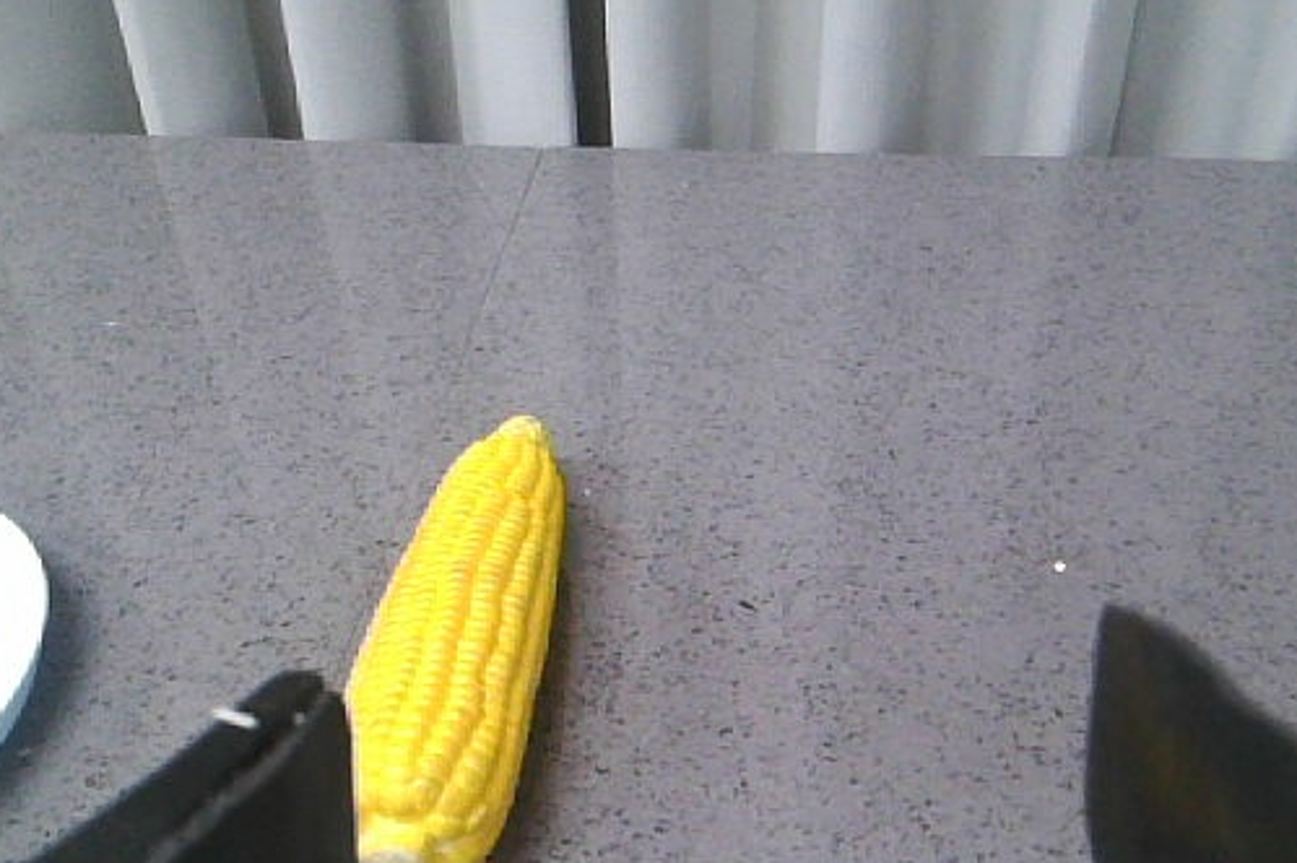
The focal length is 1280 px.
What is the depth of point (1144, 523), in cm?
44.6
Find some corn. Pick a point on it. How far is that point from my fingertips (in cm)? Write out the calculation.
Where the fingertips would meet: at (736, 755), depth ~ 11.7 cm
Corn: at (448, 666), depth ~ 32.9 cm
Ahead = object depth - fingertip depth = 32.9 - 11.7 = 21.2 cm
Right of the fingertips ~ -6.8 cm
Down from the fingertips ~ 3.5 cm
Total distance = sqrt(ahead**2 + right**2 + down**2) = sqrt(21.2**2 + (-6.8)**2 + 3.5**2) = 22.5 cm
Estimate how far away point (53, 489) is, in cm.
46.2
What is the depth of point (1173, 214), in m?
0.64
